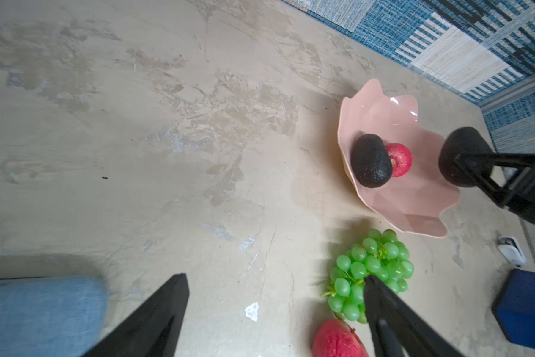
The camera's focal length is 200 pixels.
1. left or right for the red fruit at (399, 153)
right
2. how far is the hand from the bowl at (411, 201) at the finger tips
Give it in cm. Just the number.
35.0
3. Can you tell how far the red fruit at (399, 153) is from the camera? Give it in cm. Just the number.
33.0
